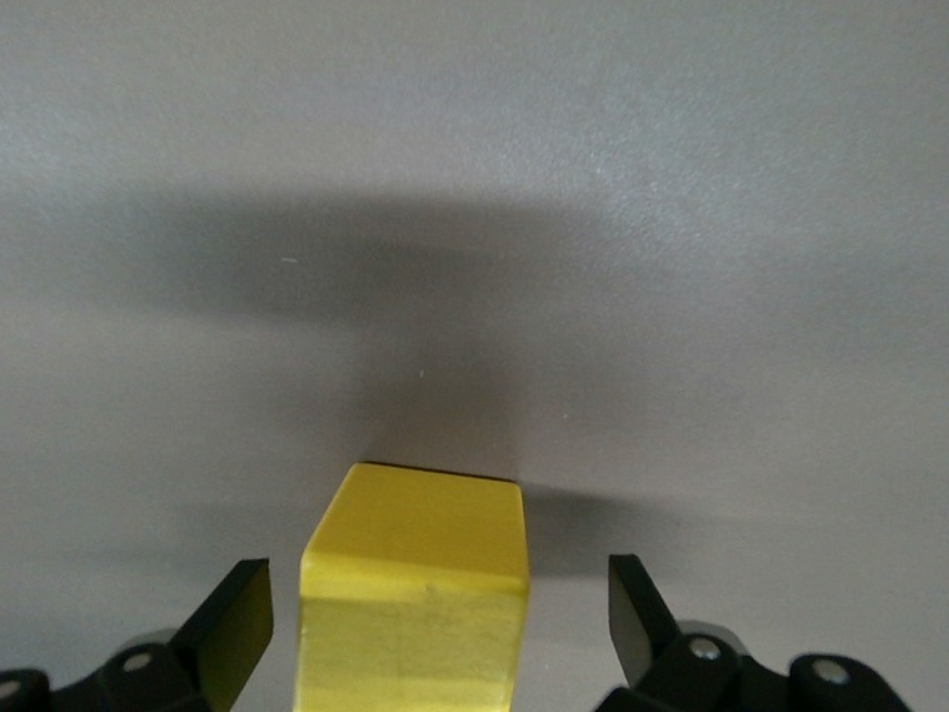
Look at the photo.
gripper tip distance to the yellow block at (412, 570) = 45 mm
